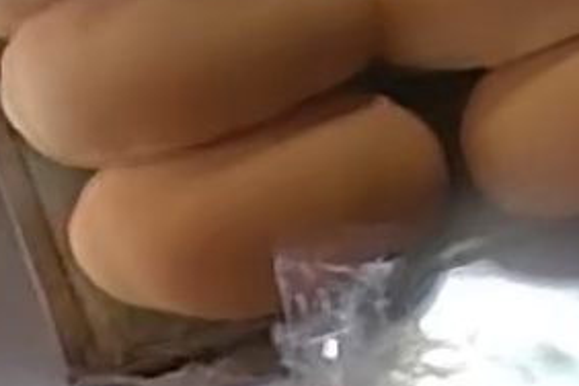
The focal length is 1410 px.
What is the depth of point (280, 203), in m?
0.510
